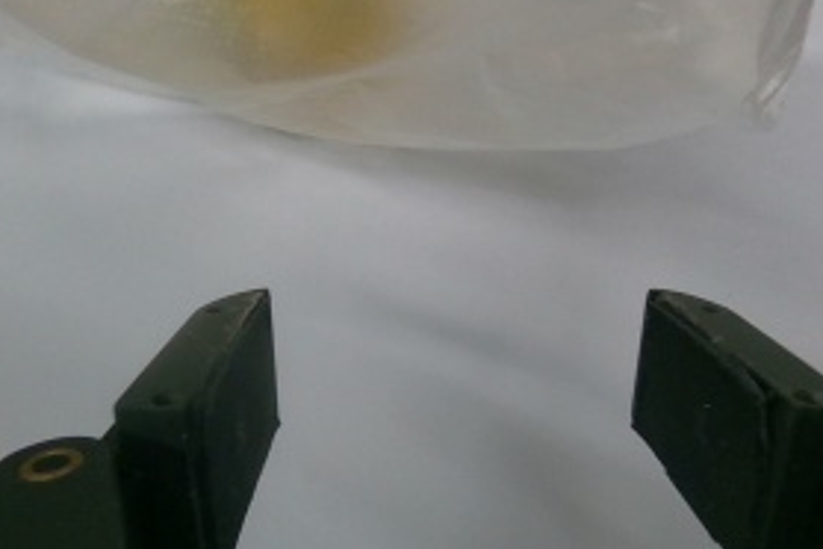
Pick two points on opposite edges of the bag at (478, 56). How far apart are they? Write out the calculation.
Real size ≈ 28.5 cm
Edges: (39, 56), (797, 56)
Size in the image = 797 - 39 = 758 px
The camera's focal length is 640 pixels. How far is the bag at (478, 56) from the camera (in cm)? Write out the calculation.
Depth = focal length · real size / size in the image = 640 · 28.5 / 758 = 24.1 cm
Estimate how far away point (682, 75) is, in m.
0.193
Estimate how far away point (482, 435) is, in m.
0.144
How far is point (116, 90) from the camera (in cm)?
24.3
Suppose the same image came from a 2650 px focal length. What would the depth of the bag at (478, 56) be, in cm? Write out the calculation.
Depth = focal length · real size / size in the image = 2650 · 28.5 / 758 = 99.6 cm
